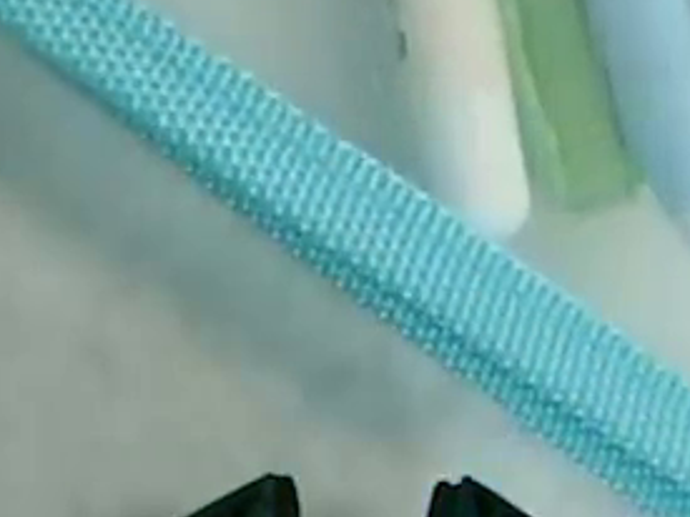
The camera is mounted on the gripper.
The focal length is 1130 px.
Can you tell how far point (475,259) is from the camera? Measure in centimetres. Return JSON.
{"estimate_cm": 14.2}
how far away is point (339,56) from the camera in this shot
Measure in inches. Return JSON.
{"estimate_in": 6.1}
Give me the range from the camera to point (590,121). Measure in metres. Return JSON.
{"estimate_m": 0.155}
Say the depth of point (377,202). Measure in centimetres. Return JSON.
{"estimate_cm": 14.1}
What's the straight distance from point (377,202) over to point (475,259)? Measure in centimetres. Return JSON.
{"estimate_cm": 1.4}
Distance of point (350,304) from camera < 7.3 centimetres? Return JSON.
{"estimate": false}
